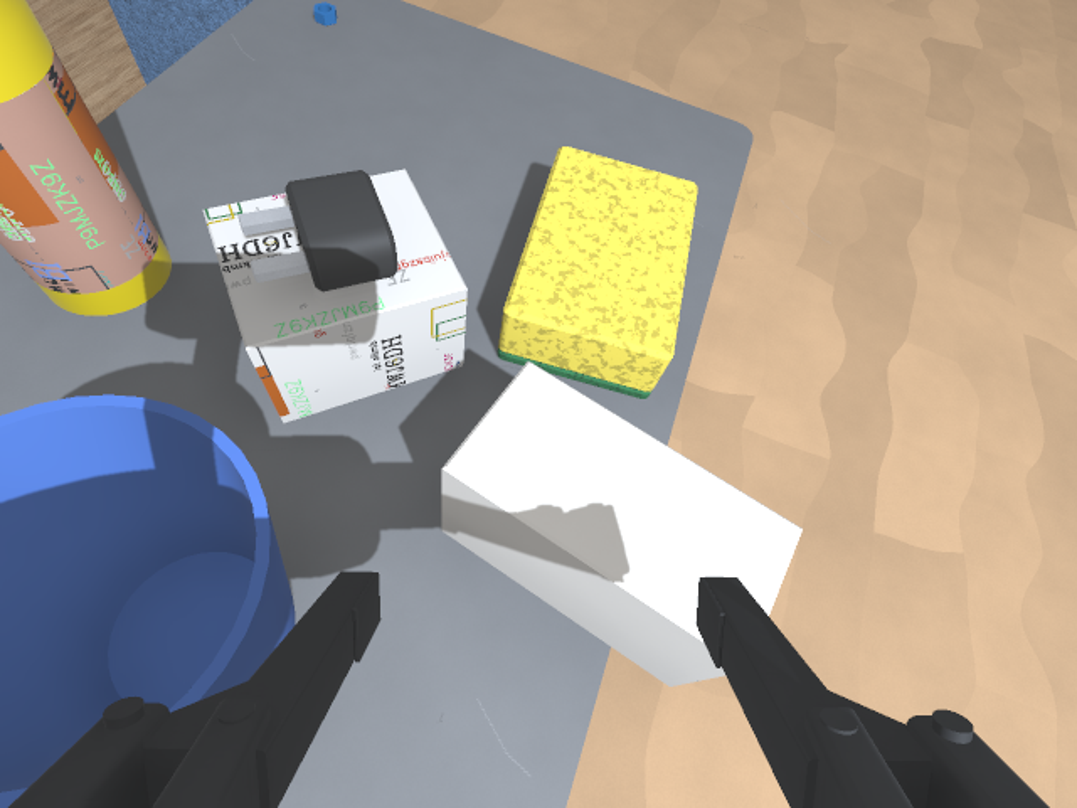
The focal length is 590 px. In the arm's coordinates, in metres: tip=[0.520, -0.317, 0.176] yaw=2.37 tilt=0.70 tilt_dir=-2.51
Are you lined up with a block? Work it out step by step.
Block: at (608, 522)
Where the gripper would land if lowered straight down: (498, 653)
Offset right in the picture ~ 0.025 m
Offset up in the picture ~ 0.030 m
Picture right, in the arm's axes = (cos(yaw), sin(yaw)) = (cos(2.37), sin(2.37)) = (-0.717, 0.697)
Picture up, in the arm's axes = (-sin(yaw), cos(yaw)) = (-0.697, -0.717)
Move = offset right * picture right + offset up * picture up = 0.025 * (-0.717, 0.697) + 0.030 * (-0.697, -0.717) = (-0.039, -0.004) m
New position = tip + move = (0.520, -0.317) + (-0.039, -0.004) = (0.481, -0.321) m
Length of the move = sqrt((-0.039)**2 + (-0.004)**2) = 0.039 m
Lined up (within 0.02 m)? 0.039 >= 0.02, so no
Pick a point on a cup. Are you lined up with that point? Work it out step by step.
Cup: at (125, 569)
Where the gripper would land if lowered straight down: (498, 653)
Offset right in the picture ~ -0.126 m
Offset up in the picture ~ 0.021 m
Picture right, in the arm's axes = (cos(yaw), sin(yaw)) = (cos(2.37), sin(2.37)) = (-0.717, 0.697)
Picture up, in the arm's axes = (-sin(yaw), cos(yaw)) = (-0.697, -0.717)
Move = offset right * picture right + offset up * picture up = -0.126 * (-0.717, 0.697) + 0.021 * (-0.697, -0.717) = (0.076, -0.103) m
New position = tip + move = (0.520, -0.317) + (0.076, -0.103) = (0.596, -0.420) m
Length of the move = sqrt(0.076**2 + (-0.103)**2) = 0.128 m
Lined up (within 0.02 m)? 0.128 >= 0.02, so no
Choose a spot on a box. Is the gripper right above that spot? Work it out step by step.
Box: at (347, 324)
Where the gripper would land if lowered straight down: (498, 653)
Offset right in the picture ~ -0.063 m
Offset up in the picture ~ 0.101 m
Picture right, in the arm's axes = (cos(yaw), sin(yaw)) = (cos(2.37), sin(2.37)) = (-0.717, 0.697)
Picture up, in the arm's axes = (-sin(yaw), cos(yaw)) = (-0.697, -0.717)
Move = offset right * picture right + offset up * picture up = -0.063 * (-0.717, 0.697) + 0.101 * (-0.697, -0.717) = (-0.025, -0.116) m
New position = tip + move = (0.520, -0.317) + (-0.025, -0.116) = (0.495, -0.433) m
Length of the move = sqrt((-0.025)**2 + (-0.116)**2) = 0.119 m
Lined up (within 0.02 m)? 0.119 >= 0.02, so no
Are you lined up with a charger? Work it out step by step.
Charger: at (328, 233)
Where the gripper would land if lowered straight down: (498, 653)
Offset right in the picture ~ -0.068 m
Offset up in the picture ~ 0.119 m
Picture right, in the arm's axes = (cos(yaw), sin(yaw)) = (cos(2.37), sin(2.37)) = (-0.717, 0.697)
Picture up, in the arm's axes = (-sin(yaw), cos(yaw)) = (-0.697, -0.717)
Move = offset right * picture right + offset up * picture up = -0.068 * (-0.717, 0.697) + 0.119 * (-0.697, -0.717) = (-0.034, -0.133) m
New position = tip + move = (0.520, -0.317) + (-0.034, -0.133) = (0.486, -0.450) m
Length of the move = sqrt((-0.034)**2 + (-0.133)**2) = 0.137 m
Lined up (within 0.02 m)? 0.137 >= 0.02, so no
